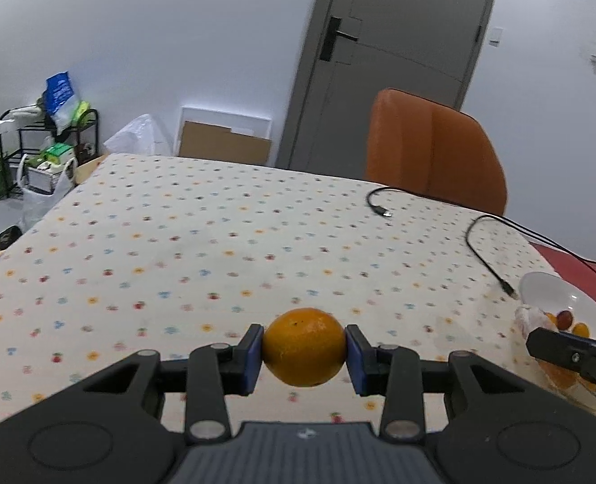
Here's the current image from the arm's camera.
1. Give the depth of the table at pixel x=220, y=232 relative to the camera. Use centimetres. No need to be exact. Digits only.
30
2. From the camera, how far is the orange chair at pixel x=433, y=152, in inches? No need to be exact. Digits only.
26
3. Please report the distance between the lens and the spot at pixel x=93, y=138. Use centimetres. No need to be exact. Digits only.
143
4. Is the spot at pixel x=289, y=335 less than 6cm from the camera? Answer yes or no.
no
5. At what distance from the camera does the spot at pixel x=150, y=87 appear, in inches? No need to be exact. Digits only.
54
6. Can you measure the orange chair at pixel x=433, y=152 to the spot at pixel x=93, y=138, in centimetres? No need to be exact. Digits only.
159
